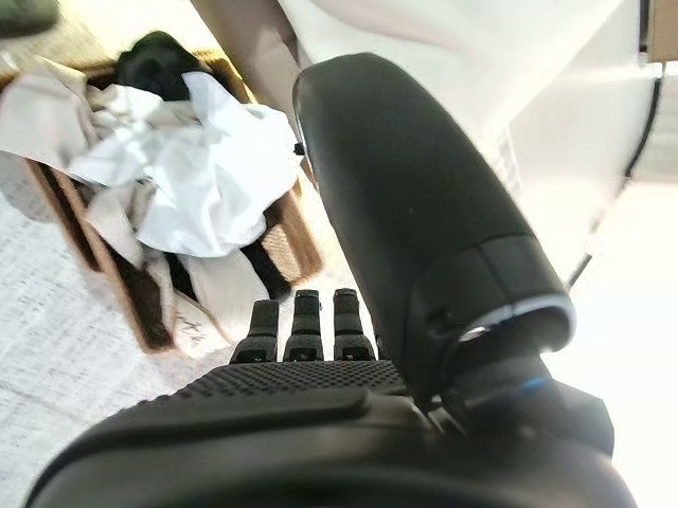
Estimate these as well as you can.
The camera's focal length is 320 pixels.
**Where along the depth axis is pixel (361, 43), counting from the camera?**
It's roughly 466 mm from the lens.

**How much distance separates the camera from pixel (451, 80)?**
Its depth is about 494 mm.

